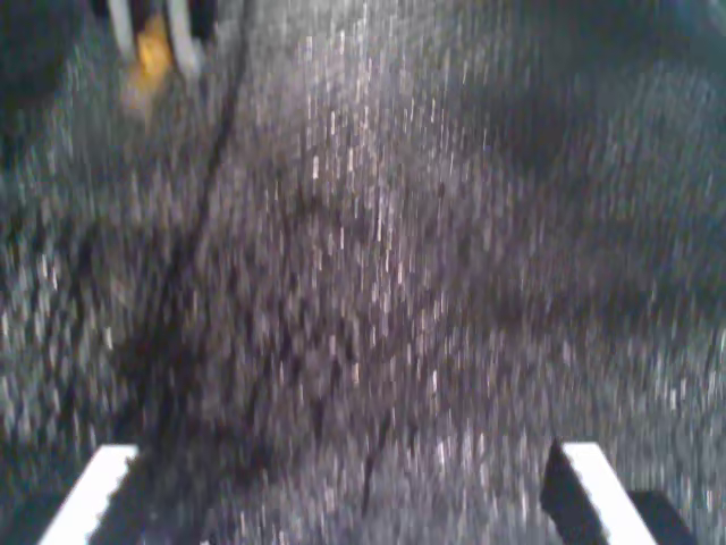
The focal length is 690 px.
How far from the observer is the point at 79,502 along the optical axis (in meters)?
0.108

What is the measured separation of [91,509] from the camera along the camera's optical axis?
0.107 meters

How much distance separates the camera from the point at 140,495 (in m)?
0.124

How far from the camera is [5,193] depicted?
15.58 inches

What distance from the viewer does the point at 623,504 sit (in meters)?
0.105

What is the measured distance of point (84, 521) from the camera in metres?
0.104

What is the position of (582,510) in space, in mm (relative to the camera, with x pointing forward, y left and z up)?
(107, -34, -36)

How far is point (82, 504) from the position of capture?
10.8cm

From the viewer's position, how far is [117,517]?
112mm

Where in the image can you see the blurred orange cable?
[149,55]
